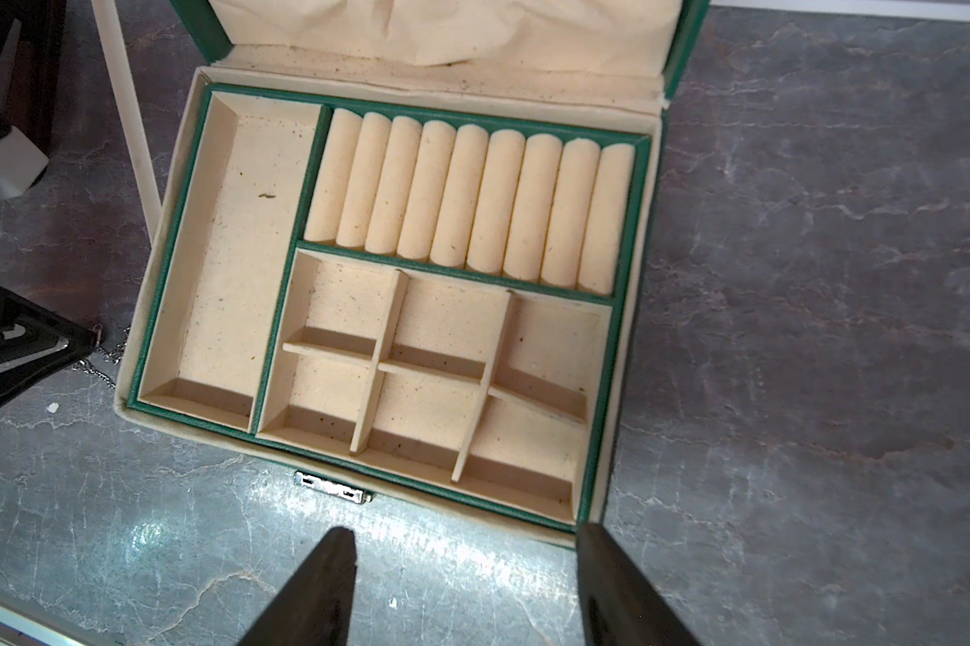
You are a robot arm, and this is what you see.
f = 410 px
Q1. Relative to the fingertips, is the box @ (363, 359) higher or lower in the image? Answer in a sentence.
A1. In the image, the box @ (363, 359) appears higher than the fingertips.

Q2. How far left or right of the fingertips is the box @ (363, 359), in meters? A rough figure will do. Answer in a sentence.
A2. The horizontal offset in the image from the tool tip to the box @ (363, 359) is 0.04 m left.

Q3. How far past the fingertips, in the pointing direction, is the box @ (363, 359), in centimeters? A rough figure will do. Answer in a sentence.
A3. Moving straight along its axis, the tool tip reaches the level of the box @ (363, 359) after 10 cm.

